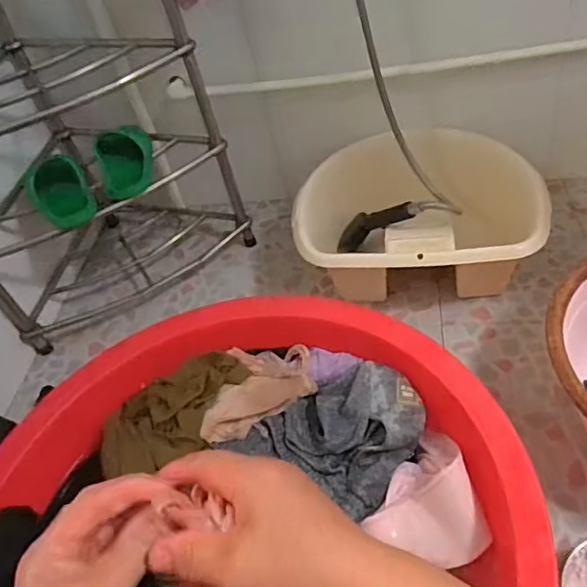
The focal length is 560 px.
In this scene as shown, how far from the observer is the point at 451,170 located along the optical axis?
1.09 m

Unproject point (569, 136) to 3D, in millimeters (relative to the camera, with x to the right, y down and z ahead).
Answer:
(575, -325, 1105)

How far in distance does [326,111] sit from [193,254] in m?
0.41

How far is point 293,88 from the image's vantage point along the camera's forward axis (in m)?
1.11

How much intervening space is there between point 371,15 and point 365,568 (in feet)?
3.24

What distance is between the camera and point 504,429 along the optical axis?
65.0cm

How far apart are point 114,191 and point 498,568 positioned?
847mm

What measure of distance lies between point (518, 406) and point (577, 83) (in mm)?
637

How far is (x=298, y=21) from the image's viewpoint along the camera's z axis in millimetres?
1018

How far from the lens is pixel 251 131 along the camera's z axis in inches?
45.88

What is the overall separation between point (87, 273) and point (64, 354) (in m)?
0.20

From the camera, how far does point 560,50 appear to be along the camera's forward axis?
983 mm

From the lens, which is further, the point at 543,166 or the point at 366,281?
the point at 543,166

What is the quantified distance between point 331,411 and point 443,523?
0.642ft

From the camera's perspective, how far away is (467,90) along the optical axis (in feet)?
3.54

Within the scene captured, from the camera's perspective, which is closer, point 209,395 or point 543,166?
point 209,395

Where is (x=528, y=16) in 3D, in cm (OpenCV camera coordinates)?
(42.3, -49.8, 95.4)

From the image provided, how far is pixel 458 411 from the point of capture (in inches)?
27.49

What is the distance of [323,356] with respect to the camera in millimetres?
835

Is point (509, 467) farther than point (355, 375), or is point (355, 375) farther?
point (355, 375)

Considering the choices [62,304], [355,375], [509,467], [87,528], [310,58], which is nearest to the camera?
[87,528]

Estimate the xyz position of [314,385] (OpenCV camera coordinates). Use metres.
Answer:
(0.032, 0.131, 0.801)

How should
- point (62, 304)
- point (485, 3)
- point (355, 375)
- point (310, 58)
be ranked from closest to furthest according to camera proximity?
point (355, 375) → point (485, 3) → point (310, 58) → point (62, 304)
